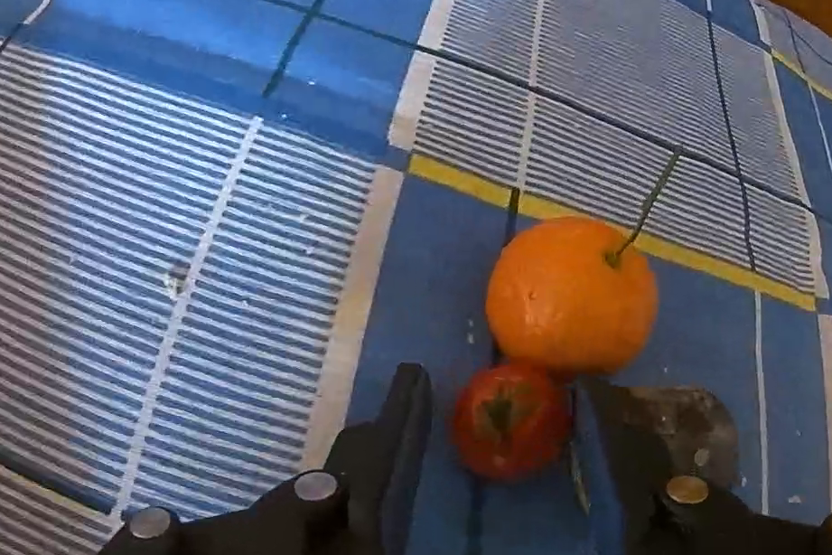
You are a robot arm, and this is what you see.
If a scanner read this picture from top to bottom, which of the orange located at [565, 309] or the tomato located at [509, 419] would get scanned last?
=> The tomato
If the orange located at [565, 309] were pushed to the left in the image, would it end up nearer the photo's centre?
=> Yes
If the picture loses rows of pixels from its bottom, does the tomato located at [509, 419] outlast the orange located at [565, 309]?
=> No
